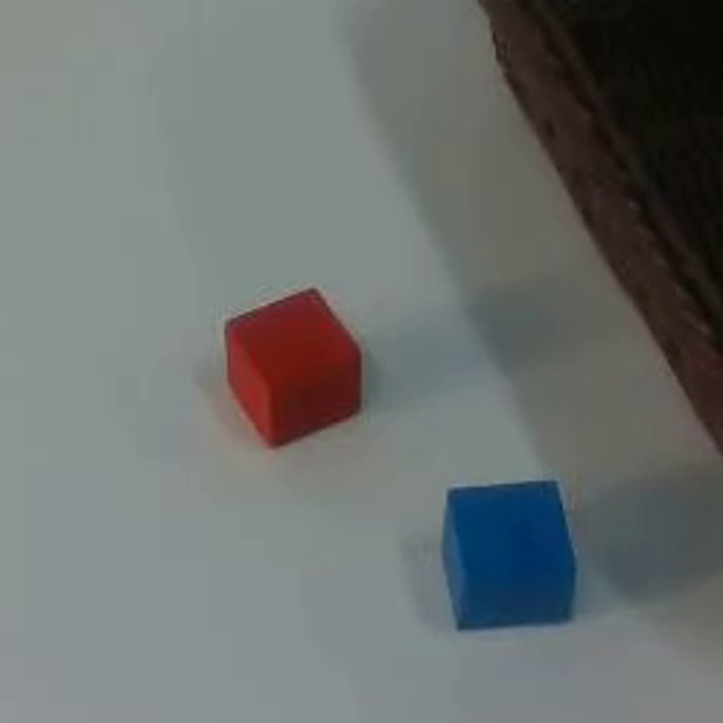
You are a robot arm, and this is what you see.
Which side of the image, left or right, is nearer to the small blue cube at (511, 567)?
Right
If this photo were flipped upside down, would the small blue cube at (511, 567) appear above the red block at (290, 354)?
Yes
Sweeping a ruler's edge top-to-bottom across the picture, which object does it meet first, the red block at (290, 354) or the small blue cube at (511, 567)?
The red block
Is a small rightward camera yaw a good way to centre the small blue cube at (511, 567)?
Yes
